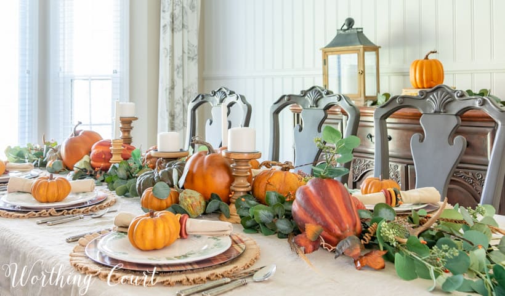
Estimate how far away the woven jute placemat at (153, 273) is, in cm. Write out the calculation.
Edges: (69, 257), (258, 259)
Physical size ≈ 28.8 cm
Apparent size = √((258 − 69)² + (259 − 257)²) = 189 px
Focal length ≈ 490 px
Depth = focal length × physical size ÷ apparent size = 490 × 28.8 ÷ 189 = 74.7 cm
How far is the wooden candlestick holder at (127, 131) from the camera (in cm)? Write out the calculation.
Edges: (128, 116), (129, 144)
Physical size ≈ 10.4 cm
Apparent size = √((129 − 128)² + (144 − 116)²) = 28 px
Depth = focal length × physical size ÷ apparent size = 490 × 10.4 ÷ 28 = 182.0 cm
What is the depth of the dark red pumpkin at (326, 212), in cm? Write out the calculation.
Edges: (291, 212), (357, 212)
Physical size ≈ 11.6 cm
Apparent size = 357 − 291 = 66 px
Depth = focal length × physical size ÷ apparent size = 490 × 11.6 ÷ 66 = 86.1 cm
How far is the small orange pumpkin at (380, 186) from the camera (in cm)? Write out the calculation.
Edges: (360, 188), (397, 183)
Physical size ≈ 9.6 cm
Apparent size = √((397 − 360)² + (188 − 183)²) = 37 px
Depth = focal length × physical size ÷ apparent size = 490 × 9.6 ÷ 37 = 127.1 cm
